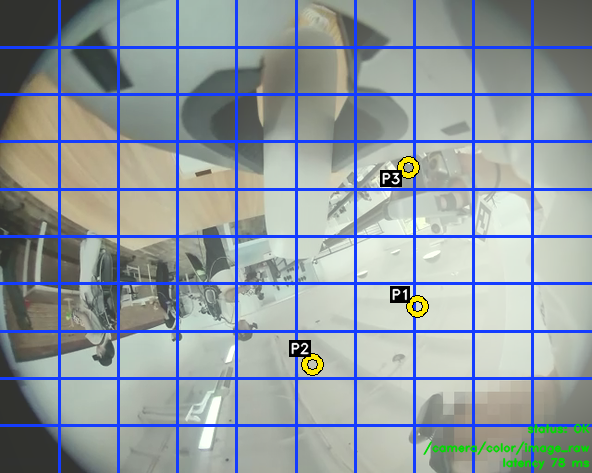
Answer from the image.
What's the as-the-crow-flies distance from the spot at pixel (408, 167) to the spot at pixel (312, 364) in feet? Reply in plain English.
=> The spot at pixel (408, 167) and the spot at pixel (312, 364) are 14.5 ft apart.
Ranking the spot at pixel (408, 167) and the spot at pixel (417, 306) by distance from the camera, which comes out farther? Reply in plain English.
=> Seen from the camera, of the spot at pixel (408, 167) and the spot at pixel (417, 306) the further one is the spot at pixel (417, 306).
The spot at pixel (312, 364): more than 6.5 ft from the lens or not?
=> Yes.
